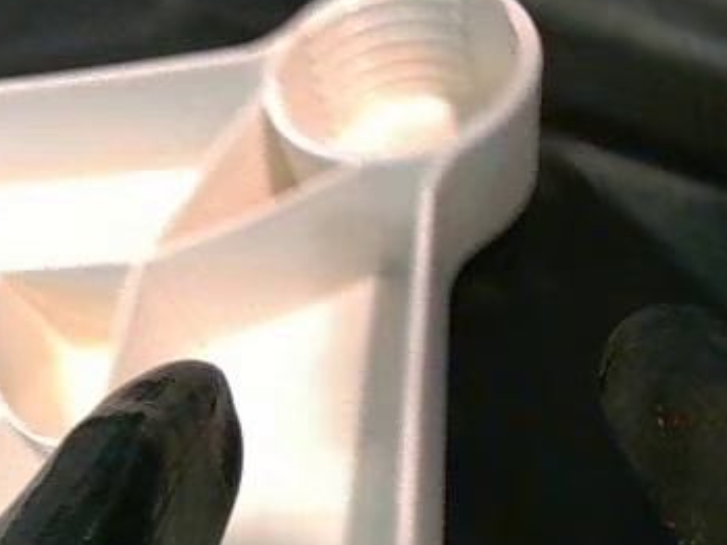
As far as I can tell, the surface at 38,323 is sixteen centimetres from the camera.
Seen from the camera, the surface at 84,71 lies at a depth of twenty-three centimetres.
The extra depth of the surface at 503,134 over the surface at 196,394 is six centimetres.
The range from the camera to the surface at 282,177 is eighteen centimetres.
The picture puts the surface at 546,142 at a depth of nineteen centimetres.
